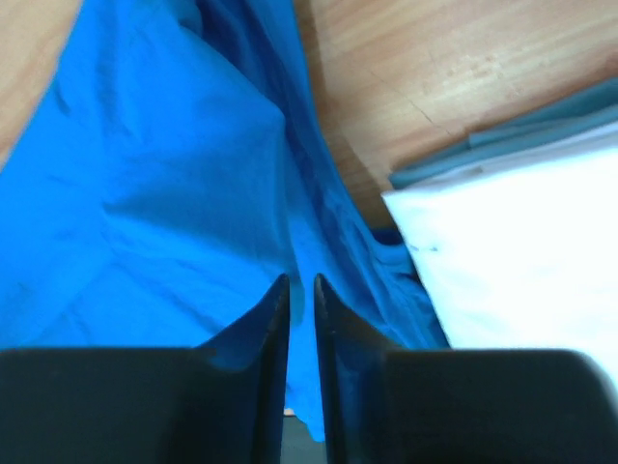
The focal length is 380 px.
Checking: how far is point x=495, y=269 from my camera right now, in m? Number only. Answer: 0.208
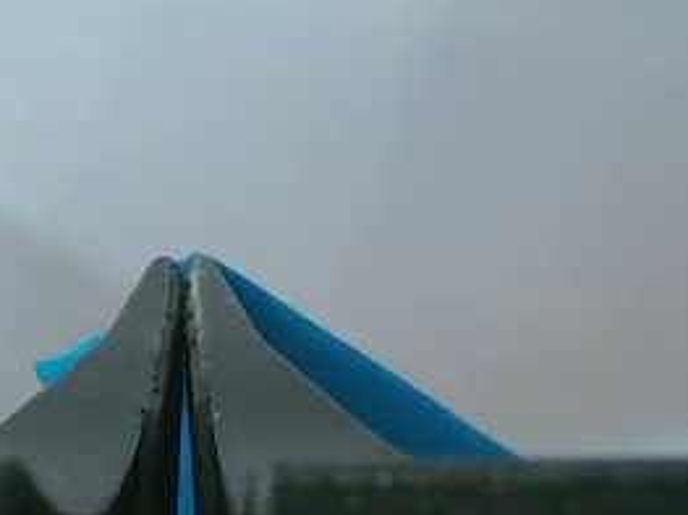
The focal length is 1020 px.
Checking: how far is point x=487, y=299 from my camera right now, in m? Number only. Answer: 0.816
